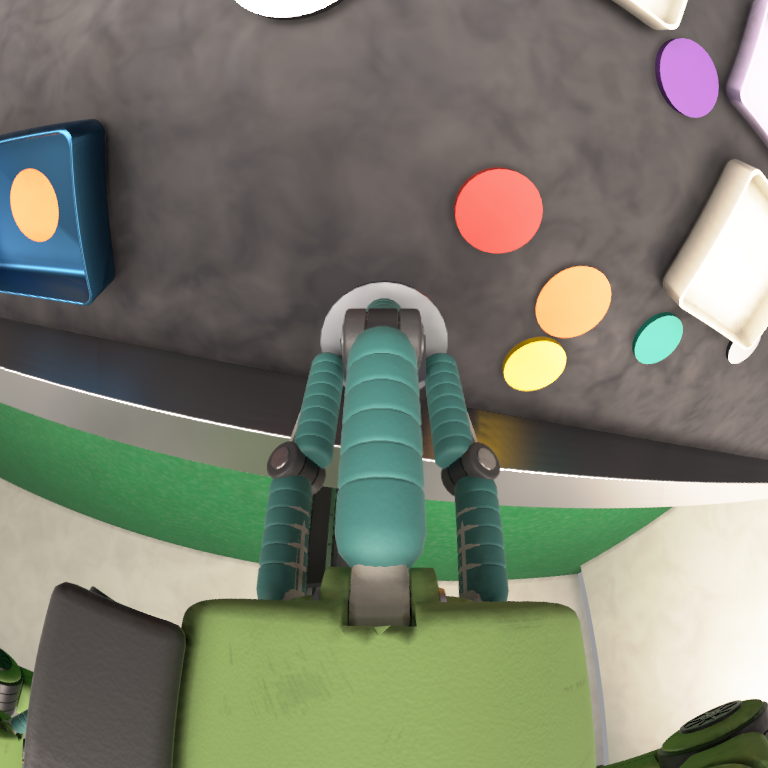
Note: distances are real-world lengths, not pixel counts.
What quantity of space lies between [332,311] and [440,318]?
43 mm

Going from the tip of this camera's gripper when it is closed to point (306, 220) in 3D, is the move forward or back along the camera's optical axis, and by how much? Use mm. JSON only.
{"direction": "forward", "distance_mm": 60}

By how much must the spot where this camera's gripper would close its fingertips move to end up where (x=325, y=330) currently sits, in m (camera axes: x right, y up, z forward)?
(-0.024, 0.012, 0.012)

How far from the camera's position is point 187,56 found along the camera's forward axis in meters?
0.116

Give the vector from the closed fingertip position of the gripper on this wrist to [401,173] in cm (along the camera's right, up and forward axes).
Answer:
(0.9, 10.3, 4.1)

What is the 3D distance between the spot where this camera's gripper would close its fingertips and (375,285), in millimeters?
28

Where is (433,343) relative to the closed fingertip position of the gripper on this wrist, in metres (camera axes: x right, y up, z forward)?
(0.020, 0.007, 0.015)

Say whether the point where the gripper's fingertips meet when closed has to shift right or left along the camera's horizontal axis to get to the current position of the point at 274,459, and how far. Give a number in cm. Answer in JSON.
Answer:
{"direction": "left", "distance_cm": 3.5}

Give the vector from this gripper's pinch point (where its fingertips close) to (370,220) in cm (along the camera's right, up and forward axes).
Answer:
(-0.8, 8.3, 6.1)

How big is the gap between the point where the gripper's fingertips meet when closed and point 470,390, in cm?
17.3

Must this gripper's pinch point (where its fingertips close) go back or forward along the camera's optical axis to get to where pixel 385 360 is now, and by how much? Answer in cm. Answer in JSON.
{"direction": "back", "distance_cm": 6.8}

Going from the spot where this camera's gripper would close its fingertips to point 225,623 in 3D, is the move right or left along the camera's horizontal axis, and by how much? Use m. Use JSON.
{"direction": "left", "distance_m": 0.021}

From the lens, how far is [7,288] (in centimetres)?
16.8

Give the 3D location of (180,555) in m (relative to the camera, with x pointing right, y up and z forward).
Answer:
(-2.040, -1.719, 2.995)

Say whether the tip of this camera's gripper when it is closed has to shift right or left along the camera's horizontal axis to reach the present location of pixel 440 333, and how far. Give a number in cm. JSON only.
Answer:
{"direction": "right", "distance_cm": 2.3}

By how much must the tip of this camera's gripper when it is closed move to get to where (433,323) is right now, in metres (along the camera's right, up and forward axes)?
(0.020, 0.015, 0.011)

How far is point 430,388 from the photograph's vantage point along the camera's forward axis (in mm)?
135

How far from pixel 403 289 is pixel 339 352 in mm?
37

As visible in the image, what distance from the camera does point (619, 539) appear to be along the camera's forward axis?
3.062m
